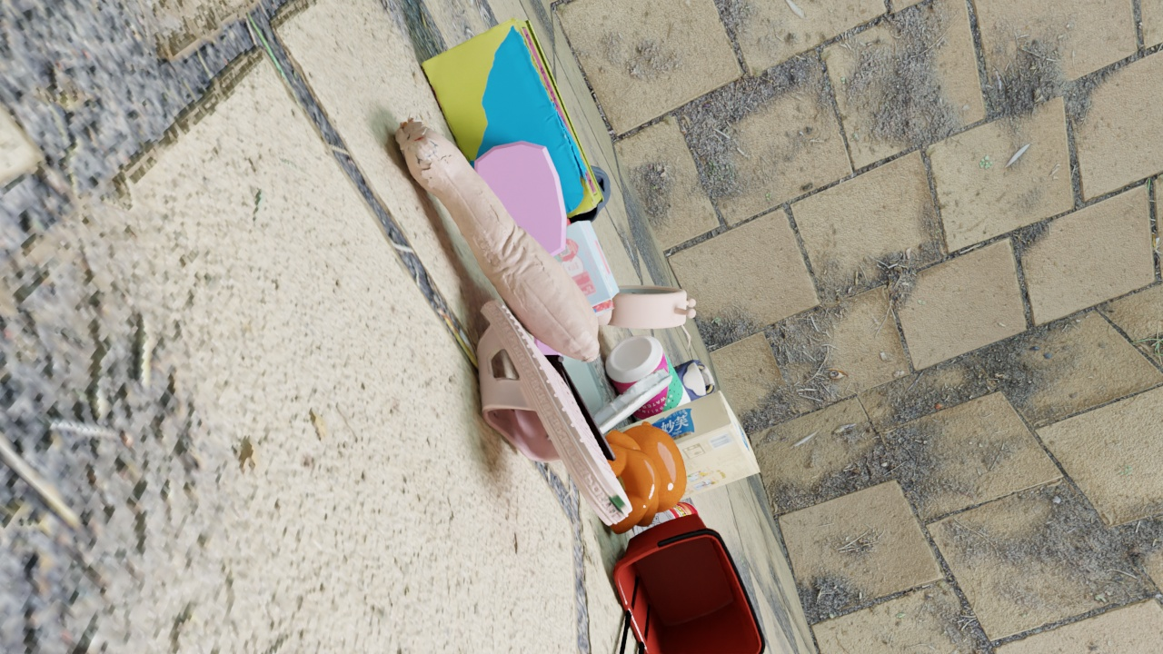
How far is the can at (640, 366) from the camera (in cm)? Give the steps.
Edges: (623, 340), (662, 412)
Real size across the view ≈ 12.2 cm
Apparent size = sqrt((662 - 623)^2 + (412 - 340)^2) = 82 px
Focal length ≈ 830 px
Distance from the camera = focal length * real size / apparent size = 830 * 12.2 / 82 = 123.5 cm
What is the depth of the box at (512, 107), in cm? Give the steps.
Edges: (487, 30), (571, 218)
Real size across the view ≈ 23.1 cm
Apparent size = sqrt((571 - 487)^2 + (218 - 30)^2) = 206 px
Distance from the camera = focal length * real size / apparent size = 830 * 23.1 / 206 = 93.1 cm
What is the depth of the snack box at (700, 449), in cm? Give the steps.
Edges: (624, 428), (720, 391)
Real size across the view ≈ 13.8 cm
Apparent size = sqrt((720 - 624)^2 + (428 - 391)^2) = 103 px
Distance from the camera = focal length * real size / apparent size = 830 * 13.8 / 103 = 111.2 cm
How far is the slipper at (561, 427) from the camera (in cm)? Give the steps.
Edges: (481, 311), (631, 511)
Real size across the view ≈ 20.3 cm
Apparent size = sqrt((631 - 481)^2 + (511 - 311)^2) = 250 px
Distance from the camera = focal length * real size / apparent size = 830 * 20.3 / 250 = 67.4 cm
